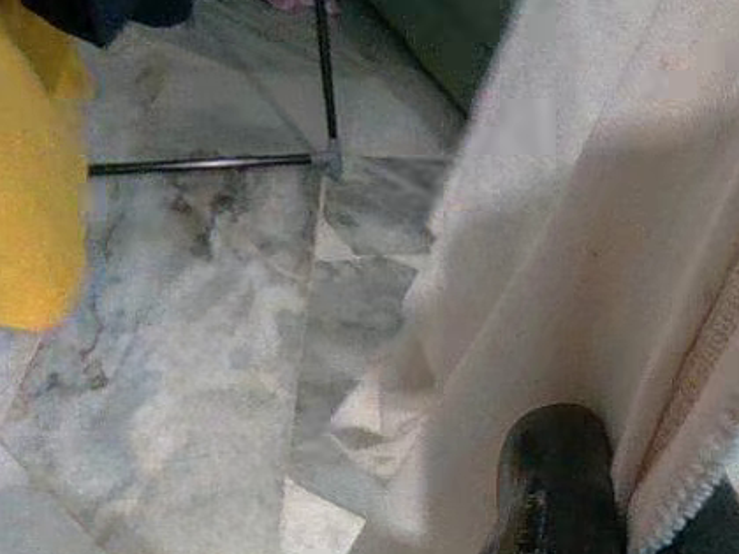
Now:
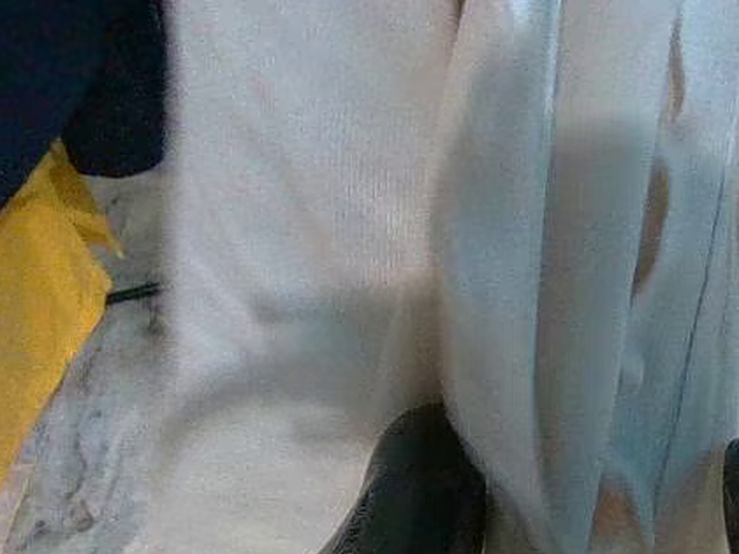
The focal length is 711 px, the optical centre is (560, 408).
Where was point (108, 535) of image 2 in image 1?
[120, 397]
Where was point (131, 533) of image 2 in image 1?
[143, 398]
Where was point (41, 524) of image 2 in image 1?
[54, 376]
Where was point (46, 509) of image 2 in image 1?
[60, 362]
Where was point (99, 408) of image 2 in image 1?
[118, 274]
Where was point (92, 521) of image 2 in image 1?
[105, 381]
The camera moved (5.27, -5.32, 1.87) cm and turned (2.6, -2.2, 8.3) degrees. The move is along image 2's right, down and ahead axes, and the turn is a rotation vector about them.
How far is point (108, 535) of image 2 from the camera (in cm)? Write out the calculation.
In image 1: (120, 397)
Lens distortion: small
Corrected for the turn = (120, 397) rotated by (-2.6, 2.2, -8.3) degrees = (161, 489)
Disparity in x = 161 − 108 = 53 px
Pixels from centre = 161 − 560 = -399 px
Depth = (focal length × move right − pixels from centre × move ahead) ÷ disparity = (711 × 5.27 − (-399) × 1.87) ÷ 53 = (3746.97 − (-746.13)) ÷ 53 = 4493.1 ÷ 53 = 84.8 cm
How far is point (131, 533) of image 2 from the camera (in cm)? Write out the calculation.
In image 1: (143, 398)
Lens distortion: small
Corrected for the turn = (143, 398) rotated by (-2.6, 2.2, -8.3) degrees = (183, 487)
Disparity in x = 183 − 131 = 52 px
Pixels from centre = 183 − 560 = -377 px
Depth = (focal length × move right − pixels from centre × move ahead) ÷ disparity = (711 × 5.27 − (-377) × 1.87) ÷ 52 = (3746.97 − (-704.99)) ÷ 52 = 4451.96 ÷ 52 = 85.6 cm
